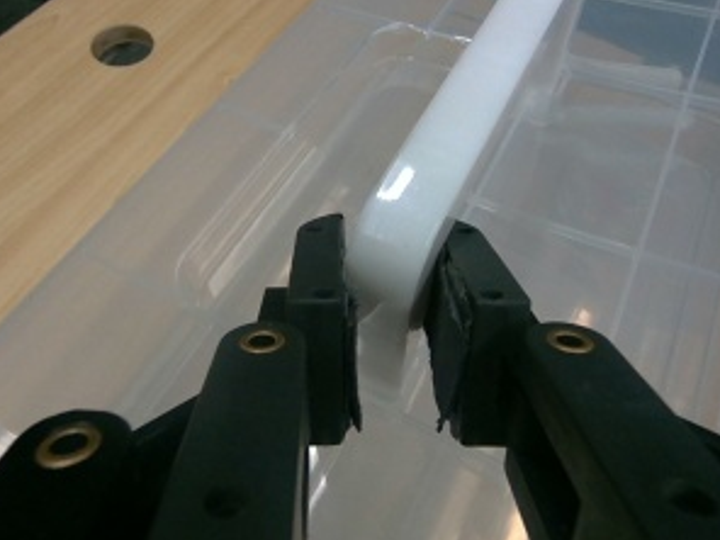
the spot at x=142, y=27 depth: 17 in.
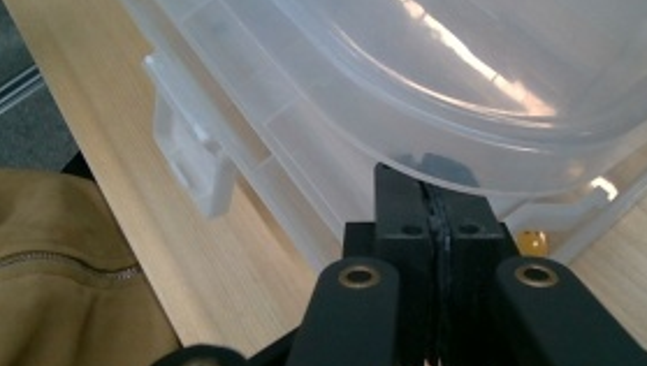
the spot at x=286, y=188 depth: 8 in.
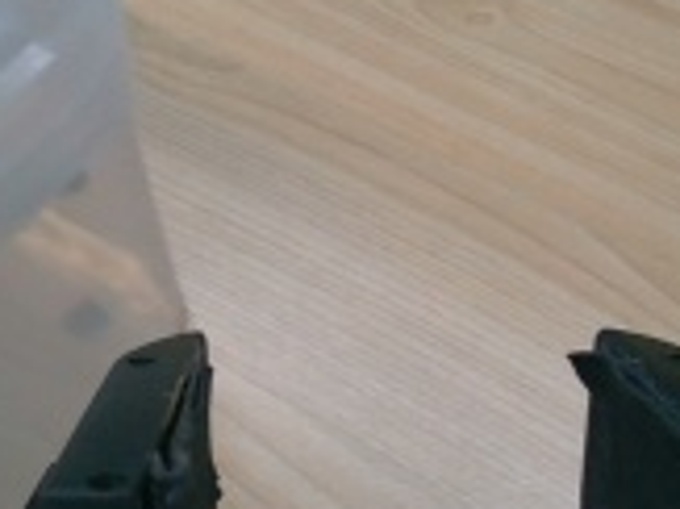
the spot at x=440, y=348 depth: 10 in.
